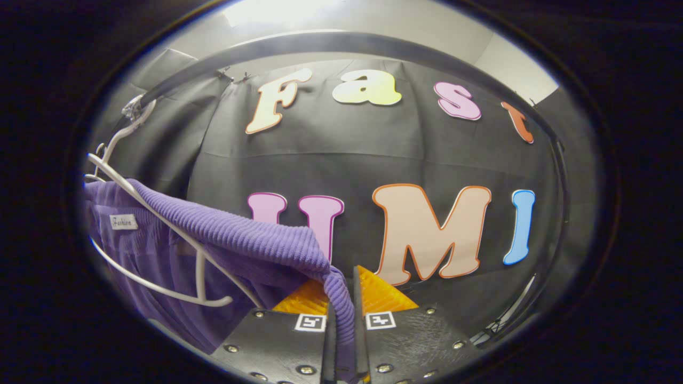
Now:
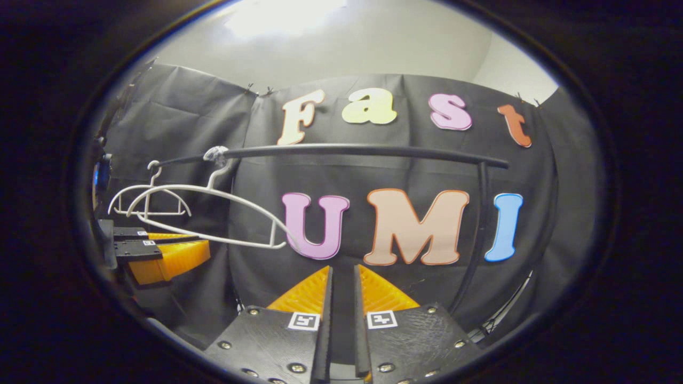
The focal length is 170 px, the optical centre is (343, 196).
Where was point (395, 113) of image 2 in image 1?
[399, 95]
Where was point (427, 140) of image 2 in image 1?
[438, 127]
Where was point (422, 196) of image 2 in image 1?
[440, 194]
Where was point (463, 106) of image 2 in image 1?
[469, 97]
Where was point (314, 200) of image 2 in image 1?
[293, 202]
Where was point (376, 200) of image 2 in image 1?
[385, 199]
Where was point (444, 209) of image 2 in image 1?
[467, 209]
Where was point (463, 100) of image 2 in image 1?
[469, 91]
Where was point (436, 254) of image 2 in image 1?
[456, 265]
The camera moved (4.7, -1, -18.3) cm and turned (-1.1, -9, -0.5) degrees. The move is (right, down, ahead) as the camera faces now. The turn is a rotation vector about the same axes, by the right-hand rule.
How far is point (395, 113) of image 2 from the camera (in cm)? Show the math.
Same point in image 1: (399, 95)
Lens distortion: too large to triangulate
Estimated depth ≈ 61.7 cm
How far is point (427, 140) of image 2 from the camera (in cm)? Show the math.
Same point in image 1: (438, 127)
Lens distortion: too large to triangulate
Estimated depth ≈ 57.4 cm
